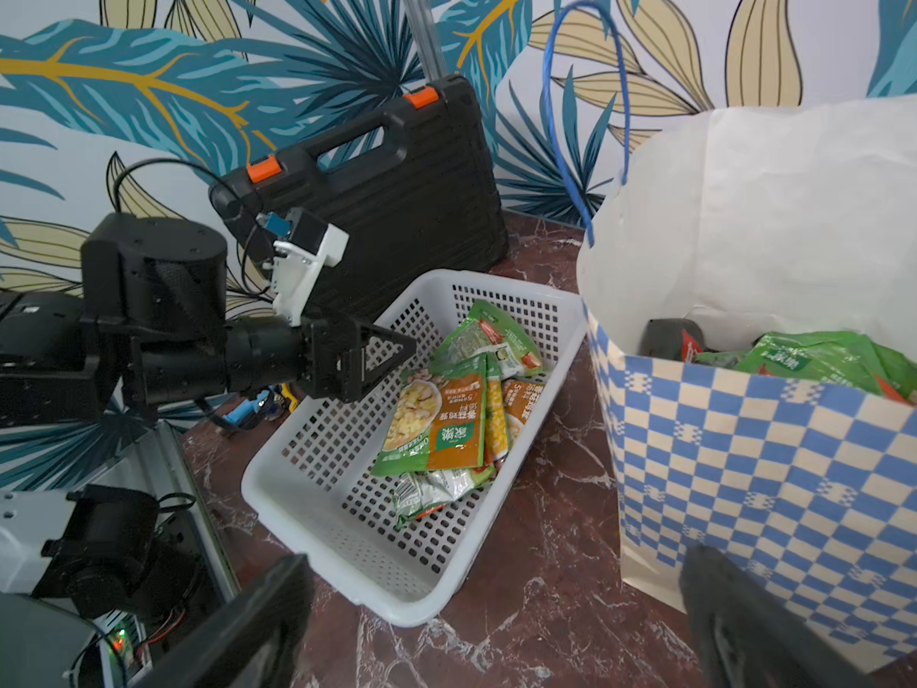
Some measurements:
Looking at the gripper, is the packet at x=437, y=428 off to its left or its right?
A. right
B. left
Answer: B. left
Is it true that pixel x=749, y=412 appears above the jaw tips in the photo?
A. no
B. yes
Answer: B. yes
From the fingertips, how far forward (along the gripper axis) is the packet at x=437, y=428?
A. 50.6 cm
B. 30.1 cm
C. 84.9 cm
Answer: B. 30.1 cm
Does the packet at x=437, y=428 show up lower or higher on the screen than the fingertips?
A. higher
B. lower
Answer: A. higher
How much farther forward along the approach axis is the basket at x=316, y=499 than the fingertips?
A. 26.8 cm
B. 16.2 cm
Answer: A. 26.8 cm
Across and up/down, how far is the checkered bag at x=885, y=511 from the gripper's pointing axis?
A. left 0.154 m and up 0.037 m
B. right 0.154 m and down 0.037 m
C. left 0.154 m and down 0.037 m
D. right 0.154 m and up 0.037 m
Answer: B. right 0.154 m and down 0.037 m
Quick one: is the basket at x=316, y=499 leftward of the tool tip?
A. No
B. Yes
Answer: B. Yes
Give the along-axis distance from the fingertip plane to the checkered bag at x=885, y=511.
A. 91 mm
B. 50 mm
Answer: B. 50 mm
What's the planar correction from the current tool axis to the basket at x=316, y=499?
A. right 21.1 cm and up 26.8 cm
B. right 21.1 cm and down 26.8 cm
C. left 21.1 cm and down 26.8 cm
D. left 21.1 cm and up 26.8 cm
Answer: C. left 21.1 cm and down 26.8 cm
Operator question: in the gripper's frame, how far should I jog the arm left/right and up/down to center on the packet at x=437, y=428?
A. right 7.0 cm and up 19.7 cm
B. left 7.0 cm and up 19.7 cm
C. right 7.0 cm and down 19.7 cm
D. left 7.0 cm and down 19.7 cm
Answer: D. left 7.0 cm and down 19.7 cm
